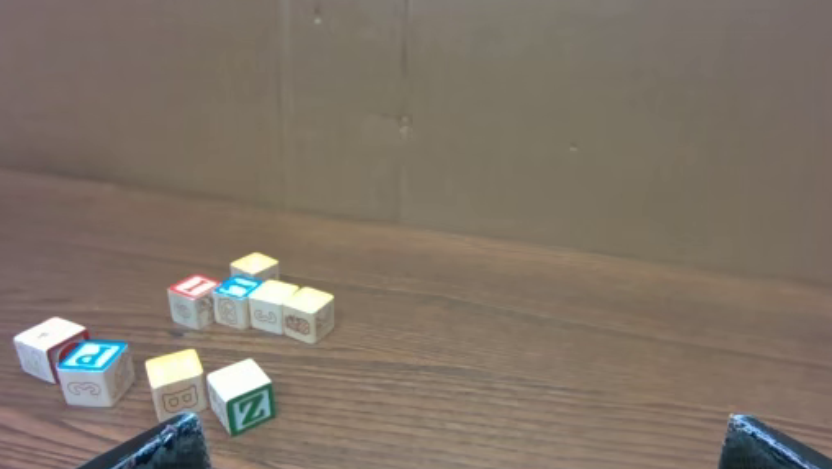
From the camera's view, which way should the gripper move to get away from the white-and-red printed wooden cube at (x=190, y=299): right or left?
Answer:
right
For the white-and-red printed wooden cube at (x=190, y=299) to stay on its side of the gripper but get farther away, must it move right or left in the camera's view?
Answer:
left
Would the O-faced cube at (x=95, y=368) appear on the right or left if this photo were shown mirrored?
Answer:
right
